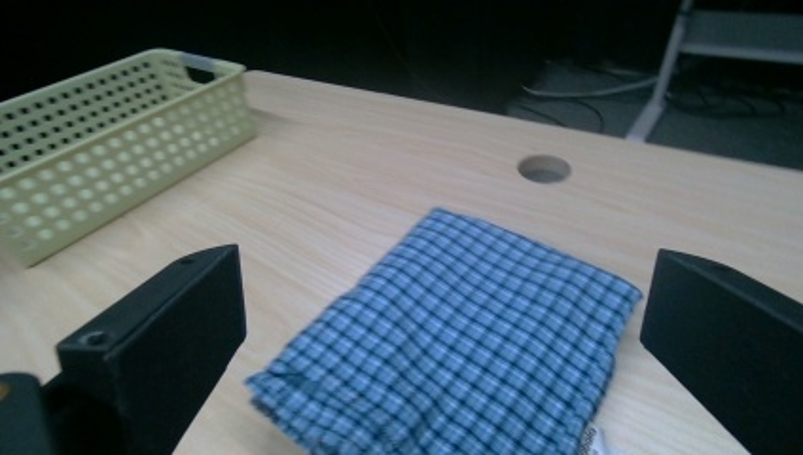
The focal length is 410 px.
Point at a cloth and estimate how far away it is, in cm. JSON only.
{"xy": [455, 345], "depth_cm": 23.6}
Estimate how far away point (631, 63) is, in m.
2.009
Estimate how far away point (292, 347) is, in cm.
23.4
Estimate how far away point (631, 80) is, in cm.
199.0
